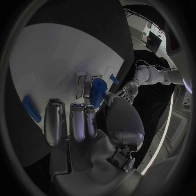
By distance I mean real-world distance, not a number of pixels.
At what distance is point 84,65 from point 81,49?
3.1cm

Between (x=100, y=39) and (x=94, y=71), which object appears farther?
(x=94, y=71)

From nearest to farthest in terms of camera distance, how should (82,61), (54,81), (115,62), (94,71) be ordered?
(54,81), (82,61), (94,71), (115,62)

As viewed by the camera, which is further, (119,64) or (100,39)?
(119,64)

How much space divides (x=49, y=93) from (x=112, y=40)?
18.6 centimetres

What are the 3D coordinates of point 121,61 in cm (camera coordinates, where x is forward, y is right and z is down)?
(24.8, 13.0, -15.1)

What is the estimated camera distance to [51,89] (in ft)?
0.256

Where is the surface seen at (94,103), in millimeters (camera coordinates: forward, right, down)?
(129, -5, 11)

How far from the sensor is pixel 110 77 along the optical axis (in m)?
0.235

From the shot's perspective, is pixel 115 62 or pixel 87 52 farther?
pixel 115 62

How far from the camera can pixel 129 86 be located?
0.314 m

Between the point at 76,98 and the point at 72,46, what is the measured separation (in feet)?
0.326

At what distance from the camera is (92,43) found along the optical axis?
0.290 feet

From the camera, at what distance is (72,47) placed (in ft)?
0.223

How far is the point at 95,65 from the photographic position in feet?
0.438

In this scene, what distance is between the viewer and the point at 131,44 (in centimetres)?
22.3

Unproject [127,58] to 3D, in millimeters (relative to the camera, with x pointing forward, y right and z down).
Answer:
(291, 198, -204)

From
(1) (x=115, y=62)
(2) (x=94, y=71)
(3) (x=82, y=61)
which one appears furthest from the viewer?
(1) (x=115, y=62)

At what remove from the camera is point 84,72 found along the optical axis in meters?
0.119

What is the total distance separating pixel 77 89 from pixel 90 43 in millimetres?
85

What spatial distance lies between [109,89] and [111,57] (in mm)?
217

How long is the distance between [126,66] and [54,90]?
1.469ft

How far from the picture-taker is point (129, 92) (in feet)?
1.036
